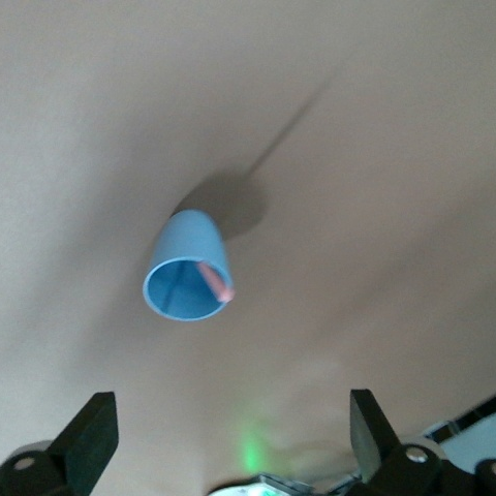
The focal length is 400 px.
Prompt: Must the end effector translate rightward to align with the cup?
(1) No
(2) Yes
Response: 1

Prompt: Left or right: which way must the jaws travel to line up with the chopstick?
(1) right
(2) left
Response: 2

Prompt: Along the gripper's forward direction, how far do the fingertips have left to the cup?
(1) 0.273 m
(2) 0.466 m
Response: 1

